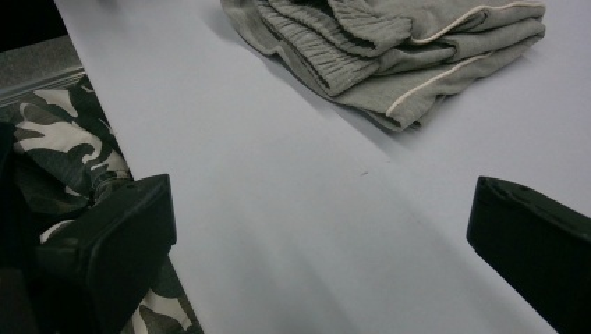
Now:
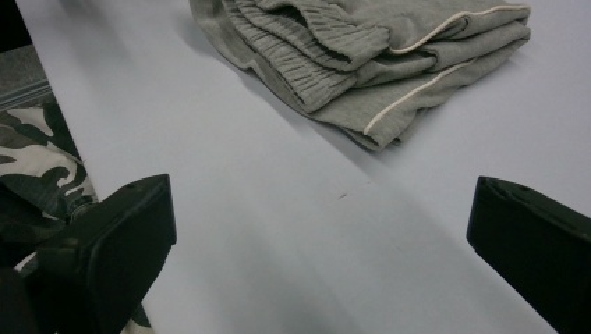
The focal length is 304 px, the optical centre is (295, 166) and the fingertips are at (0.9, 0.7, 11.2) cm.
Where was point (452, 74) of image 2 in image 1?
[469, 65]
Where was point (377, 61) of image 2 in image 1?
[399, 49]
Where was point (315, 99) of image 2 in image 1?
[339, 82]
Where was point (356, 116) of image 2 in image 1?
[378, 99]
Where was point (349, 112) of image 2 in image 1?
[371, 95]
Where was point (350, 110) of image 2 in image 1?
[372, 94]
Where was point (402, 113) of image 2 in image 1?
[423, 97]
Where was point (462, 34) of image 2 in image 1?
[480, 27]
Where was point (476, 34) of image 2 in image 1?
[493, 28]
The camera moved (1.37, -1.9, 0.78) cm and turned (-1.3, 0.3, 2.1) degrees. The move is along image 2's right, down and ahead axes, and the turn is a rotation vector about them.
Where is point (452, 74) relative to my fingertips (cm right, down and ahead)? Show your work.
In image 1: (469, 65)
Lens distortion: small
Without the rotation = (469, 65) rotated by (1.3, -0.3, -2.1) degrees = (464, 51)
Disparity in y = 51 - 74 = -23 px
Pixels from centre = 51 - 166 = -115 px
Depth = (focal length * move down - pixels from centre * move ahead) / disparity = (304 * (-1.9) - (-115) * 0.78) / (-23) = (-577.6 - (-89.7)) / (-23) = -487.9 / (-23) = 21.2 cm
Right of the camera: about 11.1 cm
Down from the camera: about -6.5 cm
From the fingertips = (right, down, depth) - fingertips = (11.1, -6.5, 21.2) - (0.9, 0.7, 11.2) = (10.2, -7.2, 10.0) cm
Between the fingers? no
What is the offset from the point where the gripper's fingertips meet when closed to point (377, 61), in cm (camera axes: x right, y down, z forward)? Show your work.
In image 1: (399, 49)
Lens distortion: small
Without the rotation = (399, 49) rotated by (1.3, -0.3, -2.1) degrees = (394, 37)
Disparity in y = 37 - 61 = -24 px
Pixels from centre = 37 - 166 = -129 px
Depth = (focal length * move down - pixels from centre * move ahead) / disparity = (304 * (-1.9) - (-129) * 0.78) / (-24) = (-577.6 - (-100.62)) / (-24) = -476.98 / (-24) = 19.9 cm
Right of the camera = (x - centre x) * depth / focal length = (377 - 295) * 19.9 / 304 = 5.4 cm
Down from the camera = (y - centre y) * depth / focal length = (61 - 166) * 19.9 / 304 = -6.9 cm
From the fingertips = (right, down, depth) - fingertips = (5.4, -6.9, 19.9) - (0.9, 0.7, 11.2) = (4.5, -7.6, 8.7) cm
Between the fingers? no
